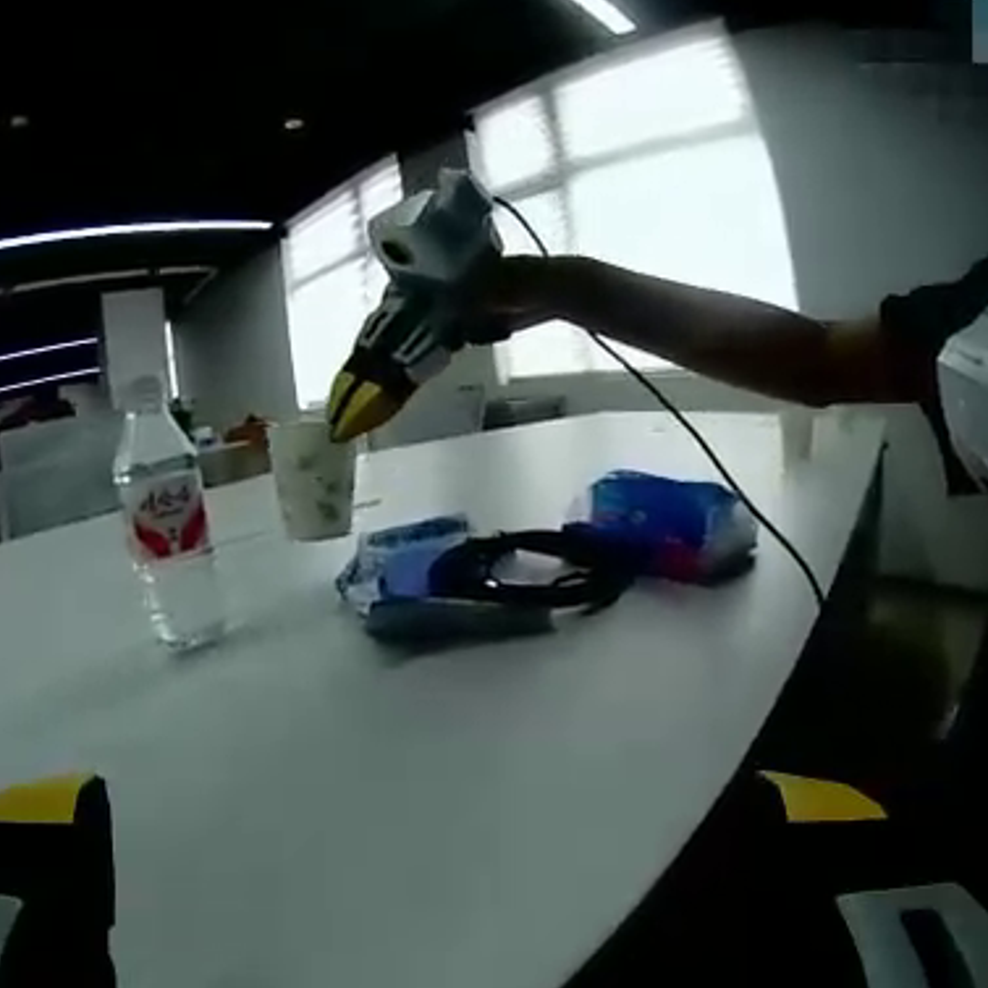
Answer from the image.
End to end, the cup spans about 4 inches.
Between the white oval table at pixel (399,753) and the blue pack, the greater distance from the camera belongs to the blue pack.
